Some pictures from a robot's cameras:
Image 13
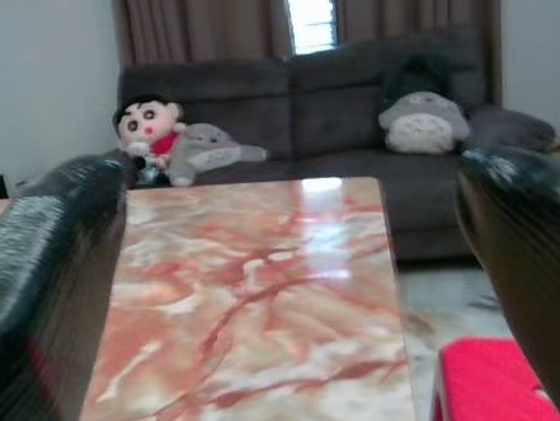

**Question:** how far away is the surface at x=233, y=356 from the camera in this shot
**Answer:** 0.393 m.

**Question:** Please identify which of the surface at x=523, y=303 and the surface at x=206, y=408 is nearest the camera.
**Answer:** The surface at x=523, y=303.

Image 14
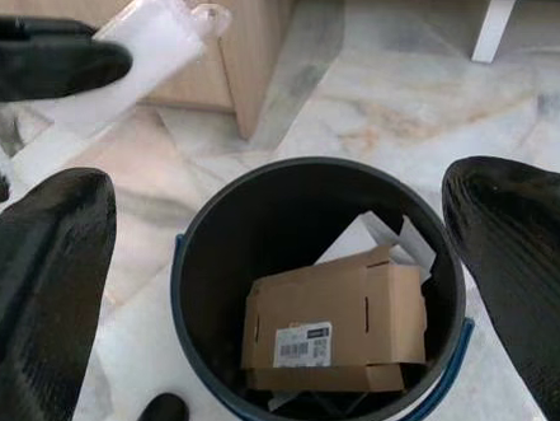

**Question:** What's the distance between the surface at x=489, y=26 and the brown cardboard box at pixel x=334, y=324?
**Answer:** 0.635 m.

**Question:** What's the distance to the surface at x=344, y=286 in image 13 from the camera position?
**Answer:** 0.485 m.

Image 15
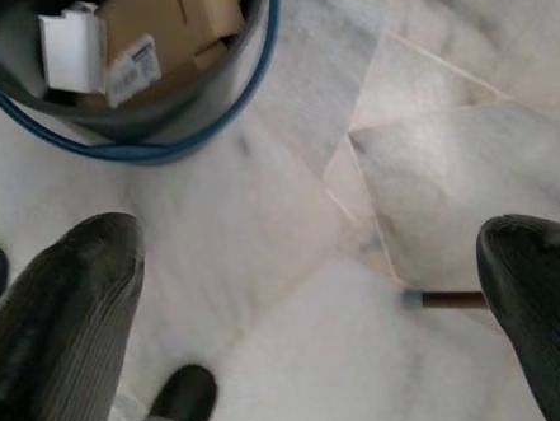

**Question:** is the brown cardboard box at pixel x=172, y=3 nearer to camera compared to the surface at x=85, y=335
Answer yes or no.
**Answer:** No.

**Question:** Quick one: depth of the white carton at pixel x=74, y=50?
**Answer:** 0.595 m.

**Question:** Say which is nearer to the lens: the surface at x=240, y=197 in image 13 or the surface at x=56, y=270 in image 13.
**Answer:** The surface at x=56, y=270 in image 13.

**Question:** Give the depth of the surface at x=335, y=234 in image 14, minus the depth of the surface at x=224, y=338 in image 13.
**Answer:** 0.270 m.

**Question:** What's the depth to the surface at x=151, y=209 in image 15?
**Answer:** 0.677 m.

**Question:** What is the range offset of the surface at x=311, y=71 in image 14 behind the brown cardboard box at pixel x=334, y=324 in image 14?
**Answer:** 0.428 m.

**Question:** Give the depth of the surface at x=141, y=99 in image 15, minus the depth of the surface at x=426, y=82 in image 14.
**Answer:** -0.437 m.

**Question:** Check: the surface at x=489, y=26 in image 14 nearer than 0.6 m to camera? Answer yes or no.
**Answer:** No.

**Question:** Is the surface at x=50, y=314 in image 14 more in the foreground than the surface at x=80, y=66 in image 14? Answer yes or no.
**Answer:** Yes.

